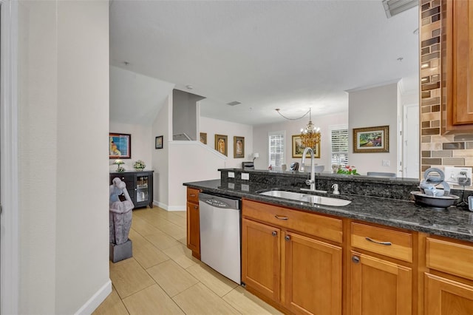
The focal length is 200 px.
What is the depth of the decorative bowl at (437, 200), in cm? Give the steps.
Opposite edges: (410, 194), (459, 198)
Physical span ≈ 31.0 cm
Span in the image = sqrt((459 - 410)^2 + (198 - 194)^2) = 49 px
Depth = focal length * physical span / span in the image = 200 * 31.0 / 49 = 126.5 cm
